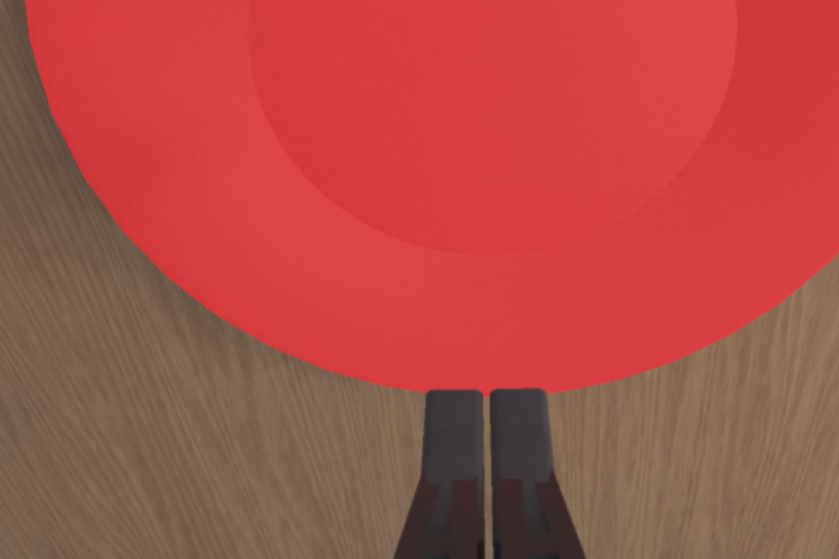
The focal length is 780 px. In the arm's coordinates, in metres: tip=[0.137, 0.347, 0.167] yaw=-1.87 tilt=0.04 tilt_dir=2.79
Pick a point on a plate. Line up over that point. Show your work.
Plate: at (489, 87)
Spot straight below the gripper: (481, 60)
Offset right in the image: about 0.003 m
Offset up in the image: about -0.009 m
Image right, in the arm's axes = (cos(yaw), sin(yaw)) = (cos(-1.87), sin(-1.87)) = (-0.295, -0.956)
Image up, in the arm's axes = (-sin(yaw), cos(yaw)) = (0.956, -0.295)
Move = offset right * image right + offset up * image up = 0.003 * (-0.295, -0.956) + (-0.009) * (0.956, -0.295) = (-0.009, 0.000) m
Goal = tip + move = (0.137, 0.347) + (-0.009, 0.000) = (0.128, 0.347) m
Distance to move = sqrt((-0.009)^2 + 0.000^2) = 0.009 m
Lined up before moving (within 0.02 m)? 0.009 < 0.02, so yes
